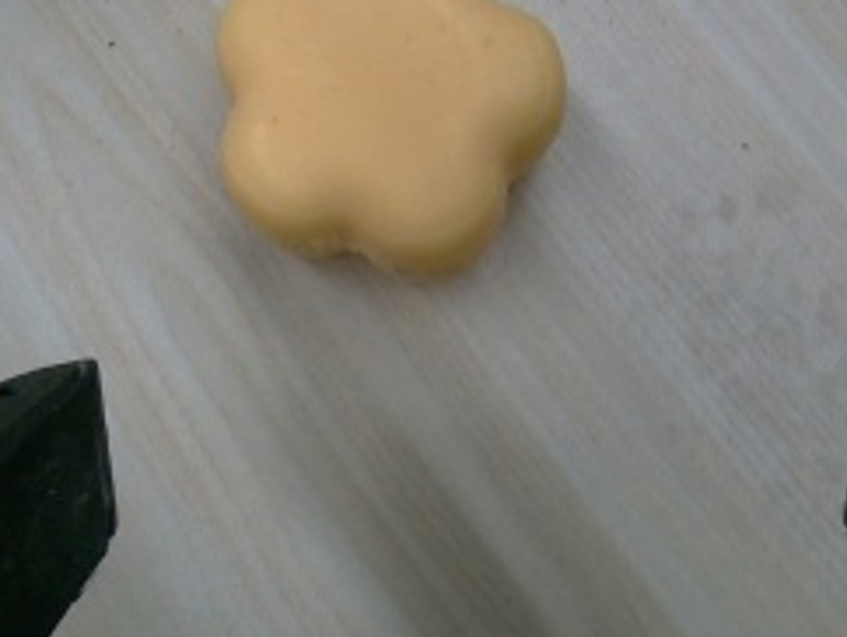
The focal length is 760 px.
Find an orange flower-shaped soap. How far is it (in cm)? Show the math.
Pixel: (397, 89)
Endpoints: (229, 98), (565, 98)
Apparent size = 565 − 229 = 336 px
True size ≈ 6.0 cm
Depth = focal length × true size ÷ apparent size = 760 × 6.0 ÷ 336 = 13.6 cm
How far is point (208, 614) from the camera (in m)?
0.157
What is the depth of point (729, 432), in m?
0.157
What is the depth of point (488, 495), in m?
0.158
